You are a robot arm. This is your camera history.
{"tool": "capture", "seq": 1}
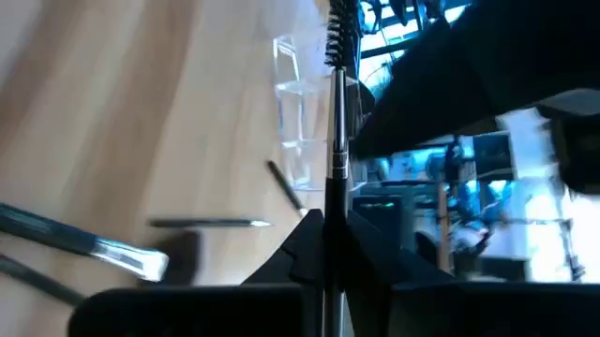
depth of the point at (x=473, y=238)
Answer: 2.621m
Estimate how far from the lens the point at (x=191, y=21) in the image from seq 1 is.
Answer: 0.245m
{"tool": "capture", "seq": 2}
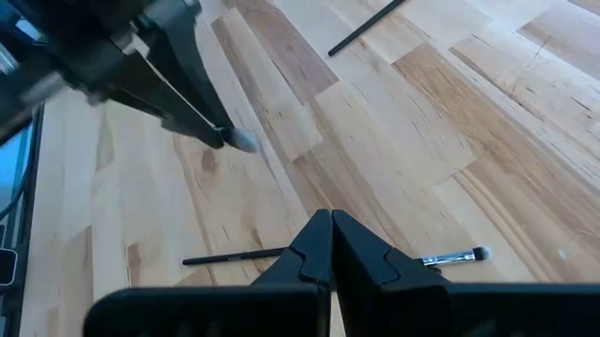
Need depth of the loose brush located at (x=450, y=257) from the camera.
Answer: 0.191m
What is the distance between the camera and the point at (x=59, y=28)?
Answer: 0.142m
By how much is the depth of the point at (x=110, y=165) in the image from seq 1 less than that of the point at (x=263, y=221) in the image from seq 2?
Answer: 0.073m
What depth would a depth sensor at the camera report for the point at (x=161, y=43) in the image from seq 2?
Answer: 0.171m
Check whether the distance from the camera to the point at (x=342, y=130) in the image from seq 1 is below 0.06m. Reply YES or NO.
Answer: NO
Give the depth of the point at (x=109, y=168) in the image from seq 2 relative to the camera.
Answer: 0.364m
